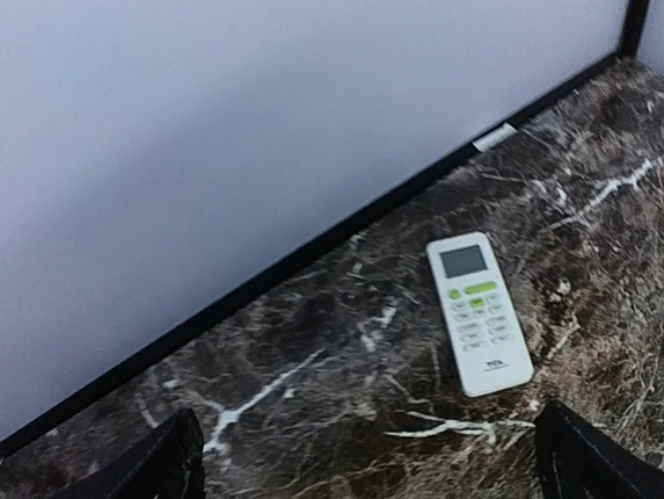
[request] Gripper shoves the white remote control sideways, camera view: which way does it go, right or left?
[reply] right
[request] What sign is the white remote control's horizontal offset from centre if rightward counts as positive, positive or negative?
[reply] positive
